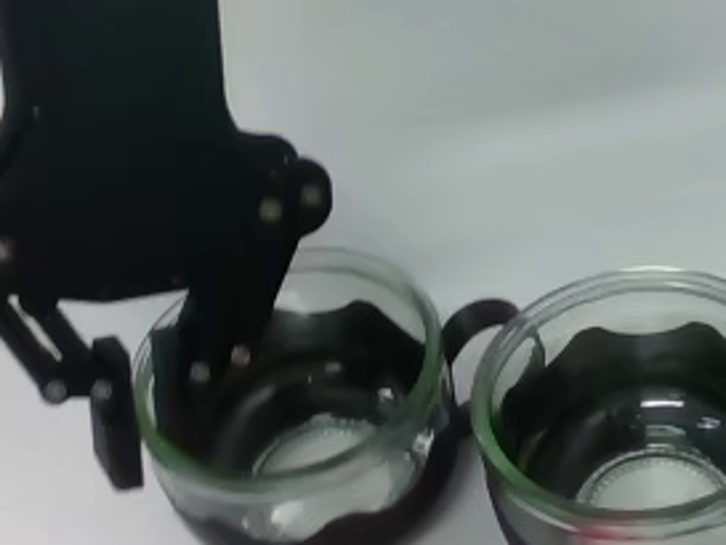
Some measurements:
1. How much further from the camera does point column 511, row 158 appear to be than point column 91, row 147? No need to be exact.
17 cm
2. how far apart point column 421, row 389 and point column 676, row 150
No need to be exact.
14 cm
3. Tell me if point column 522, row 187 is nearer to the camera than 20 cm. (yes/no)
no
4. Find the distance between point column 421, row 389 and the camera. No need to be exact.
37 cm
